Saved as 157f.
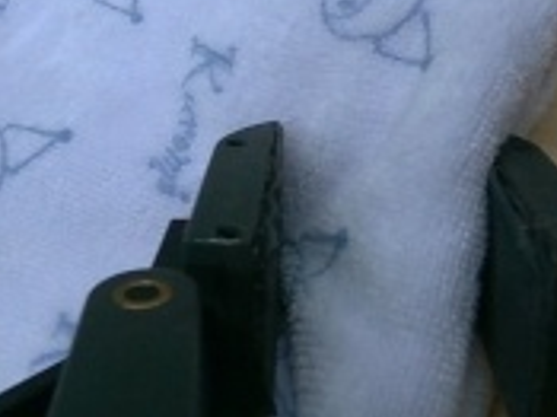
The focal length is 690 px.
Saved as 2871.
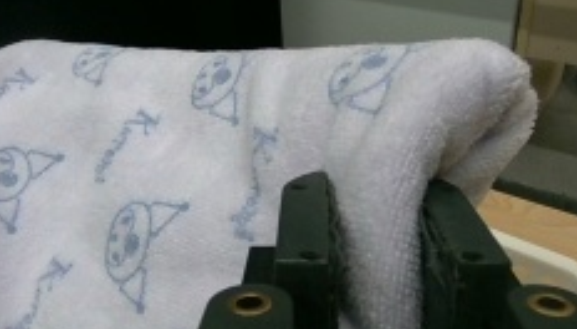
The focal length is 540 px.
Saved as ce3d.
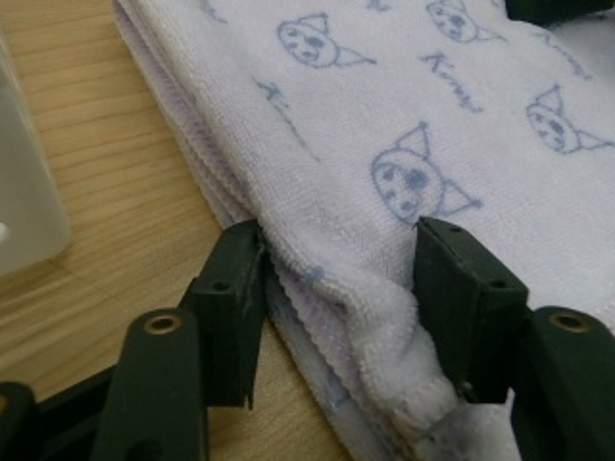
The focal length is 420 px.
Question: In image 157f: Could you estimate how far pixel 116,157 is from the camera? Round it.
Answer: 4 in.

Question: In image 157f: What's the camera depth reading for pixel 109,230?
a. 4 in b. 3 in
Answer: a

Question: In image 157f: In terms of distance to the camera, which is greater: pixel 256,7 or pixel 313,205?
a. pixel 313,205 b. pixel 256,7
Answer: b

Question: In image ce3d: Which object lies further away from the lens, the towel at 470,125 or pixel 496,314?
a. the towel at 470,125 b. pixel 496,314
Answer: a

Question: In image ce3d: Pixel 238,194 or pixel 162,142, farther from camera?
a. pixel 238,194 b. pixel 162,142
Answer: b

